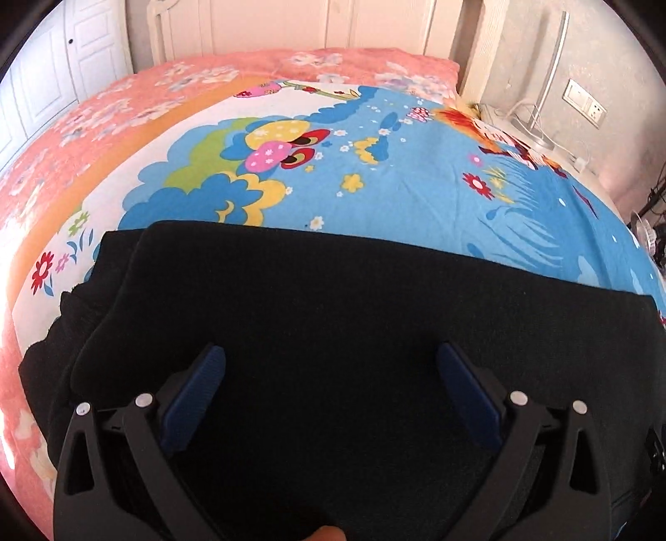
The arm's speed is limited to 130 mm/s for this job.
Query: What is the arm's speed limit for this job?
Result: The arm's speed limit is 130 mm/s.
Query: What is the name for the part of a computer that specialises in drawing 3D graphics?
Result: The graphics processing unit (GPU)
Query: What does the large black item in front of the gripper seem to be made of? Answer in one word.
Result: Fabric
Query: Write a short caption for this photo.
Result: A gripper reaches toward black fabric lying on a brightly patterned bed.
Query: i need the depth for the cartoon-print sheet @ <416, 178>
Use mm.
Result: Approx. 213 mm
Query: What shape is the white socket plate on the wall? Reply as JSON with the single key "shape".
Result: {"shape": "rectangle"}
